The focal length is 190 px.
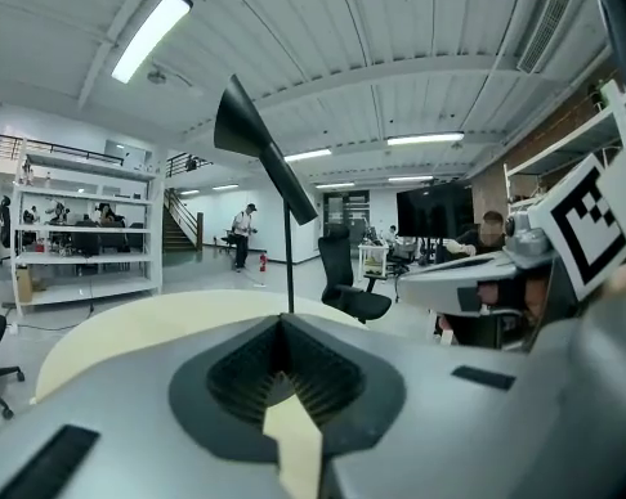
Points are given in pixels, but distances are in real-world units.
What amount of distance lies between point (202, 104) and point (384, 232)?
5.125 m

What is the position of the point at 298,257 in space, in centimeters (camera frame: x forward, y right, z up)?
(585.8, -43.6, -25.7)

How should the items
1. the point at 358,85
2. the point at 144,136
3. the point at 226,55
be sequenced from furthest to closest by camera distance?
1. the point at 144,136
2. the point at 358,85
3. the point at 226,55

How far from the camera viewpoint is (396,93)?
2.125 m

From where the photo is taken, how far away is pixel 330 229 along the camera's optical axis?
196.5 centimetres

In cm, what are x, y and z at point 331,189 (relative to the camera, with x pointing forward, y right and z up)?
(555.5, 57.5, 173.7)

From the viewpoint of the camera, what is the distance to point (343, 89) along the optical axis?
6.076ft

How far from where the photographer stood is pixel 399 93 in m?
2.112

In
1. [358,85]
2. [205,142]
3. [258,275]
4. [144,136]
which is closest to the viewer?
[358,85]

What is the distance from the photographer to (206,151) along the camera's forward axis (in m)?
3.505

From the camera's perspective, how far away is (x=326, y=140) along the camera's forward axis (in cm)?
373.3

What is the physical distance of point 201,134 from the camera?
2.659m

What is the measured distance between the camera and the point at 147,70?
1.152m

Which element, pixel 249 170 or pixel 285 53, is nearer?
pixel 285 53

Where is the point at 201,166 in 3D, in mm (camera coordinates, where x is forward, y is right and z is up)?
(4720, -3206, 2373)

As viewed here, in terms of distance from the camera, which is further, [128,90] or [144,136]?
[144,136]

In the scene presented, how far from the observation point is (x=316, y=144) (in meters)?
3.923

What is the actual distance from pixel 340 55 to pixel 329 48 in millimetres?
177

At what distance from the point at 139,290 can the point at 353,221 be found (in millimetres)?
5216

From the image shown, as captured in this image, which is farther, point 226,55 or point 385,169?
point 385,169

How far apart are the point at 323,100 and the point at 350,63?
783mm

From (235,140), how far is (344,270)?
6.129 feet

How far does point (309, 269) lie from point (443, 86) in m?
4.776
